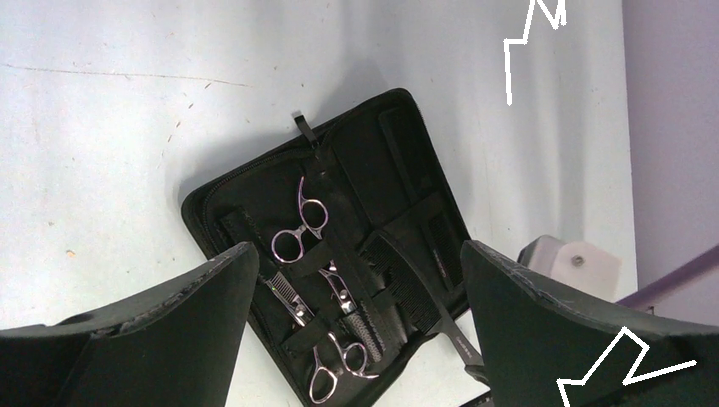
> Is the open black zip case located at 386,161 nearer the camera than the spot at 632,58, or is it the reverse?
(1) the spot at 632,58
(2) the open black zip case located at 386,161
2
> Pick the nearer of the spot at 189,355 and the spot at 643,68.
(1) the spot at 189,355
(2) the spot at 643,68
1
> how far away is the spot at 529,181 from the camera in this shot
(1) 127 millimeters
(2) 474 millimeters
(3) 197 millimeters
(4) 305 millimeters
2
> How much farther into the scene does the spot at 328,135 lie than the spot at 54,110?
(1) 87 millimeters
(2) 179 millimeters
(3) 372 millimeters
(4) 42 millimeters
1
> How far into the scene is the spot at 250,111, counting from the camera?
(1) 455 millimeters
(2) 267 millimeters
2
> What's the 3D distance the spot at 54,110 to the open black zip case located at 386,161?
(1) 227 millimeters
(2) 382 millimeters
1
